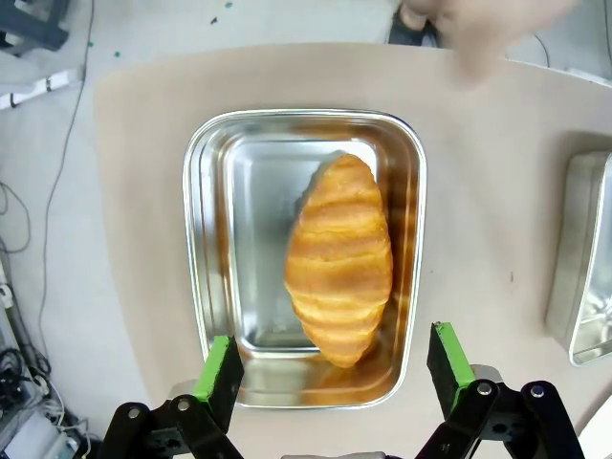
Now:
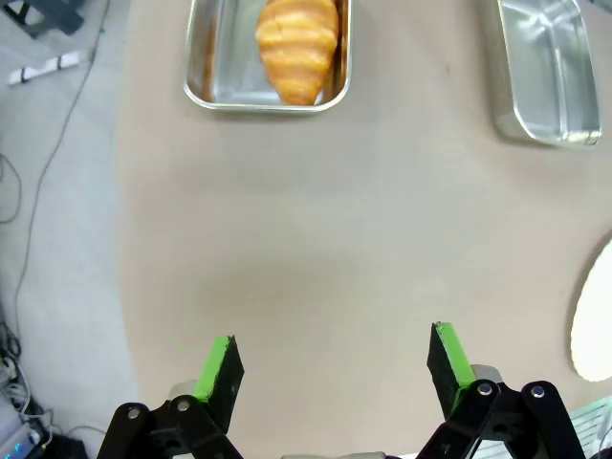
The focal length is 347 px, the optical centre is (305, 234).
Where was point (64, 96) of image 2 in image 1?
[59, 119]
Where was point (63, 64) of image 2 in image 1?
[53, 86]
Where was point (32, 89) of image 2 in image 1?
[24, 113]
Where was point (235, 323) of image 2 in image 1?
out of view
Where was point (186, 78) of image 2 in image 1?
hidden
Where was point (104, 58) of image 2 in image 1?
[96, 76]
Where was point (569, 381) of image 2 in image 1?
out of view
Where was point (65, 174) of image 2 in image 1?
[72, 203]
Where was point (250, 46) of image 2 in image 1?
[273, 277]
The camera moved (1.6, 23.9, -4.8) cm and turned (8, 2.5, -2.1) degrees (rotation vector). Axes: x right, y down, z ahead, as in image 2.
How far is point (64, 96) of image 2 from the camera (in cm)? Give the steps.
Match in image 1: (59, 119)
Lens distortion: too large to triangulate
Depth by eye ≈ 109.2 cm
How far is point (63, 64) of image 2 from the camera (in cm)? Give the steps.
Match in image 1: (53, 86)
Lens distortion: too large to triangulate
Depth by eye ≈ 106.2 cm
